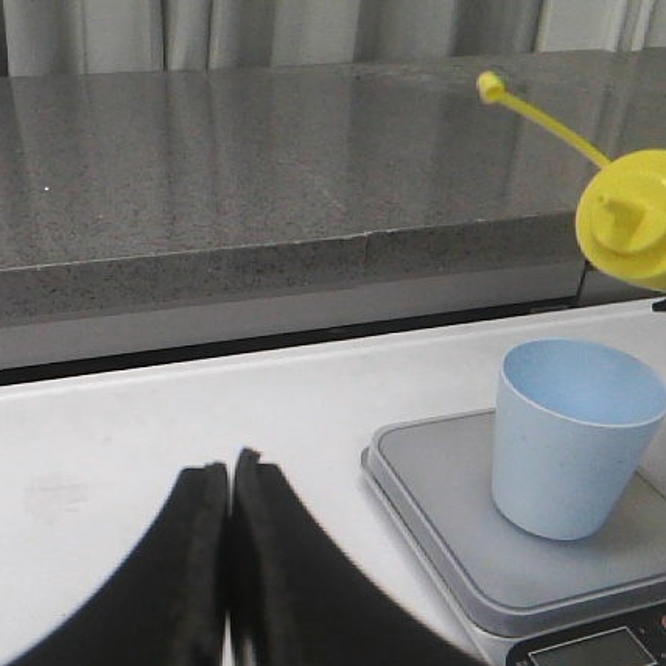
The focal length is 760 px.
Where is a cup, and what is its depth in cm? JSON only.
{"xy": [581, 405], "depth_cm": 40.0}
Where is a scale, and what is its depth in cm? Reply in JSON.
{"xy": [606, 621], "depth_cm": 36.8}
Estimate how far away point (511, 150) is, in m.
0.767
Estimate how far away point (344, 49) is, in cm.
116.3
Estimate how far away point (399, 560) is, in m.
0.425
